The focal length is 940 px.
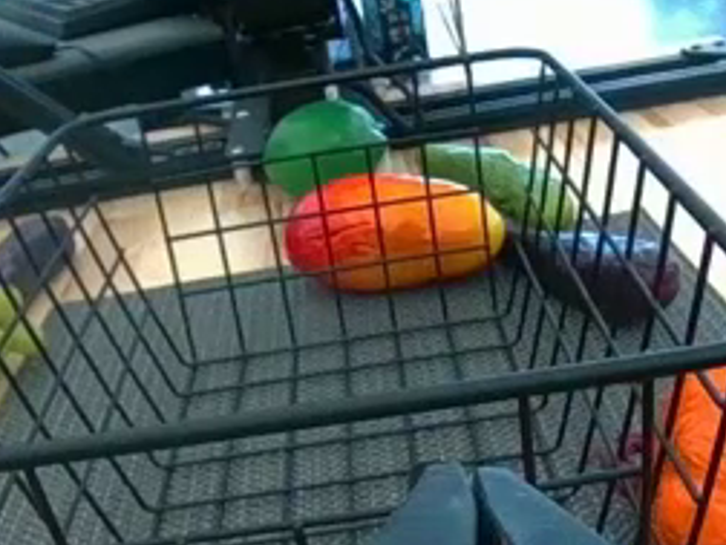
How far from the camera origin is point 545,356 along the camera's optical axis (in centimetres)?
42.2

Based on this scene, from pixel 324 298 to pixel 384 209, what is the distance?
6.2 cm

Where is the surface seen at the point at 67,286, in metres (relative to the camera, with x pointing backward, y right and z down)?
(-0.588, -0.183, 0.010)

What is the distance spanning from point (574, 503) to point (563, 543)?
25.9 centimetres

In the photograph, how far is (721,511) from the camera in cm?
23.6

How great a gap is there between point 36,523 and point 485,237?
0.253m

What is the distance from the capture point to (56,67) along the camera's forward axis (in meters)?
0.962

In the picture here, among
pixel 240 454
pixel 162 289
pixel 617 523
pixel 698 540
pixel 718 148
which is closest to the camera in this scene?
pixel 698 540

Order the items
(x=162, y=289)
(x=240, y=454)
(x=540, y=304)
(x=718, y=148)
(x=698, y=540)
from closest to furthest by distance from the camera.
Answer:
(x=698, y=540) → (x=240, y=454) → (x=540, y=304) → (x=162, y=289) → (x=718, y=148)

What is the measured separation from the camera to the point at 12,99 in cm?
70.6

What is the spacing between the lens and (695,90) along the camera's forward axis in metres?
0.751

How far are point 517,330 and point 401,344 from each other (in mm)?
56

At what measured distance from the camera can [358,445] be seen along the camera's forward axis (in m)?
0.382

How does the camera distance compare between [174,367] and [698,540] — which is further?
[174,367]

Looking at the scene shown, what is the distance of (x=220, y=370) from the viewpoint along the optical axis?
459 mm

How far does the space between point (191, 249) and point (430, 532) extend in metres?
0.541

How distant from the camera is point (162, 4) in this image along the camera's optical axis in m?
1.081

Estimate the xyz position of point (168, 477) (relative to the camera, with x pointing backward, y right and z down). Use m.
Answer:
(-0.378, -0.079, 0.084)

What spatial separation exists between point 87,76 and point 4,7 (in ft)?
1.302

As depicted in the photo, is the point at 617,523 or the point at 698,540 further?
the point at 617,523

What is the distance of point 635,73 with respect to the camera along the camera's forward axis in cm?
78.7

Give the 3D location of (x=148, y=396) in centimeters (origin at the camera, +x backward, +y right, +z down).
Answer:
(-42.1, -9.6, 5.7)

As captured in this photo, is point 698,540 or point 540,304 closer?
point 698,540
